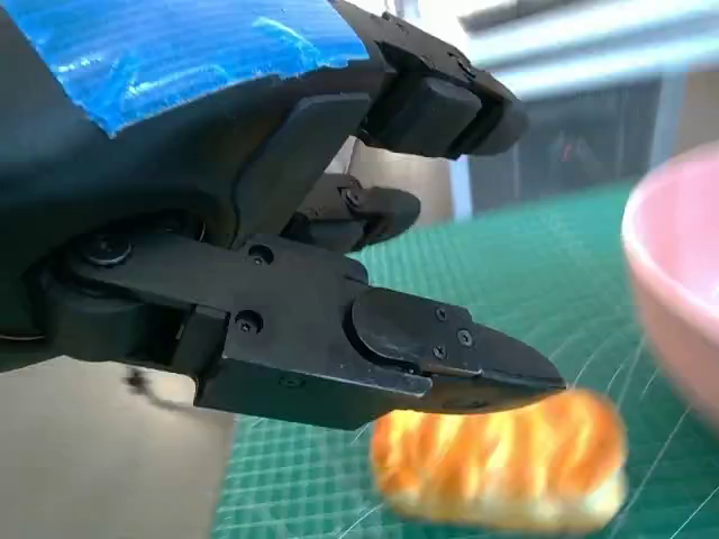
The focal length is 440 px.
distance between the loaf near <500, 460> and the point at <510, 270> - 18.5 centimetres
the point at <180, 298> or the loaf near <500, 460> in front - The point at <180, 298>
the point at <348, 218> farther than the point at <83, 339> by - 7.5 centimetres
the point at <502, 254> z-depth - 35.8 centimetres
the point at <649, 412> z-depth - 22.3 centimetres
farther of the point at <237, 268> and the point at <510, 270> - The point at <510, 270>
